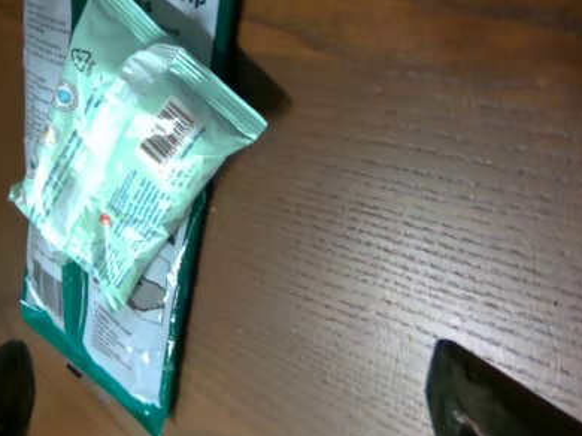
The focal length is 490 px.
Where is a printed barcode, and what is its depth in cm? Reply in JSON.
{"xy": [175, 129], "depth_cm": 18.0}
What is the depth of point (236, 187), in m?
0.204
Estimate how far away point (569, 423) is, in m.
0.067
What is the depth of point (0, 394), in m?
0.088
